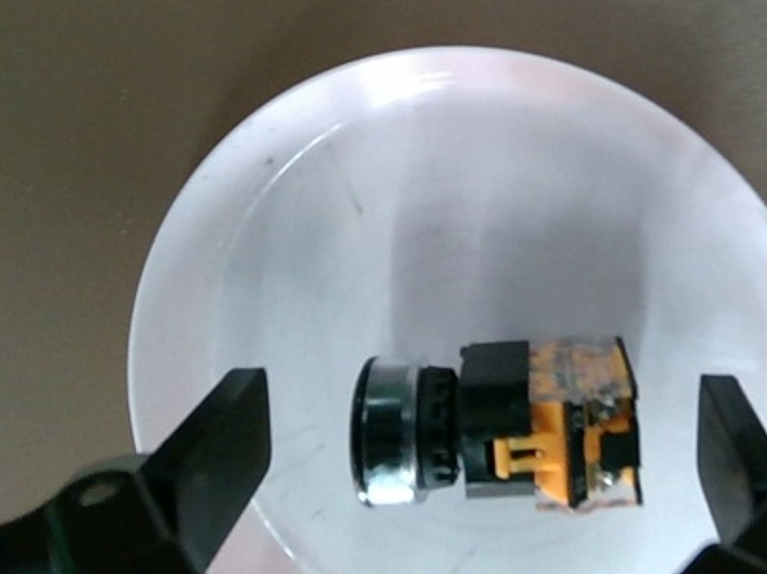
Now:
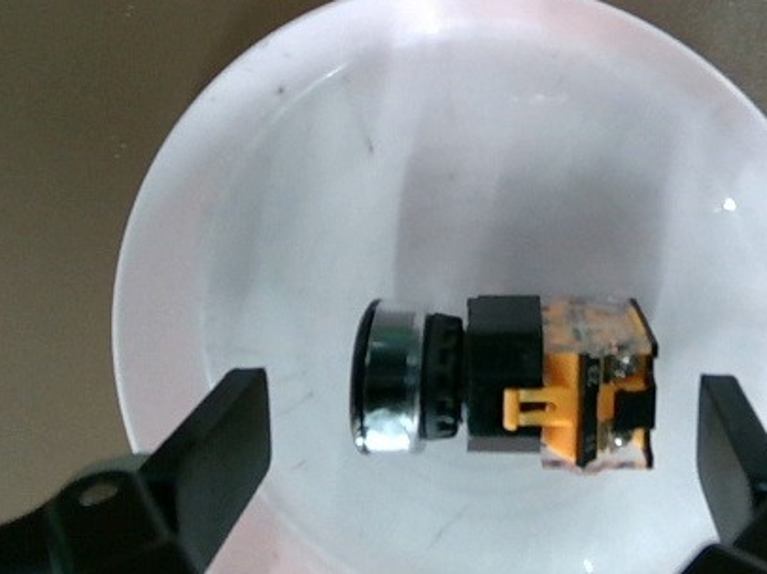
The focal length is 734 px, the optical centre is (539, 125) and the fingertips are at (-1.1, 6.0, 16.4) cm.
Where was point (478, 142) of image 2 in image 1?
[460, 197]
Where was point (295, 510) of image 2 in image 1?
[316, 558]
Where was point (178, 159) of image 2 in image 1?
[179, 232]
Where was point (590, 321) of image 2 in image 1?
[575, 365]
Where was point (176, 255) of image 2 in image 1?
[184, 323]
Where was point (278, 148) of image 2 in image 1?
[272, 215]
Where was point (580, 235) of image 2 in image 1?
[565, 278]
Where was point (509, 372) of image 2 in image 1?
[498, 421]
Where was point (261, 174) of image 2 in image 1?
[259, 240]
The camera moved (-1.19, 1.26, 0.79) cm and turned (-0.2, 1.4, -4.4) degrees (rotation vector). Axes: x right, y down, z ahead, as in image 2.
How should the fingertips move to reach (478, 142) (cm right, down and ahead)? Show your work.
Match in image 1: (460, 197)
Lens distortion: small
Without the rotation = (460, 197) rotated by (0.2, -1.4, 4.4) degrees = (437, 188)
Parallax in y = 188 − 142 = 46 px
Pixels from centre = 188 − 125 = 63 px
Depth = (focal length × move down − pixels from centre × move ahead) ÷ parallax = (734 × 1.26 − 63 × 0.79) ÷ 46 = (924.84 − 49.77) ÷ 46 = 875.07 ÷ 46 = 19.0 cm
Right of the camera = (x − centre x) × depth ÷ focal length = (478 − 539) × 19.0 ÷ 734 = -1.6 cm
Down from the camera = (y − centre y) × depth ÷ focal length = (142 − 125) × 19.0 ÷ 734 = 0.4 cm
Offset = (right, down, depth) − fingertips = (-1.6, 0.4, 19.0) − (-1.1, 6.0, 16.4) = (-0.5, -5.6, 2.6) cm
Would closing now pinch that exact spot? no
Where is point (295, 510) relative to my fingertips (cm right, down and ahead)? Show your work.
Match in image 1: (316, 558)
Lens distortion: small
Without the rotation = (316, 558) rotated by (0.2, -1.4, 4.4) degrees = (264, 539)
Parallax in x = 264 − 295 = -31 px
Pixels from centre = 264 − 539 = -275 px
Depth = (focal length × move right − pixels from centre × move ahead) ÷ parallax = (734 × (-1.19) − (-275) × 0.79) ÷ (-31) = (-873.46 − (-217.25)) ÷ (-31) = -656.21 ÷ (-31) = 21.2 cm
Right of the camera ≈ -7.1 cm
Down from the camera ≈ 11.3 cm
Offset = (right, down, depth) − fingertips = (-7.1, 11.3, 21.2) − (-1.1, 6.0, 16.4) = (-6.0, 5.3, 4.8) cm
Would closing now pinch that exact spot? no
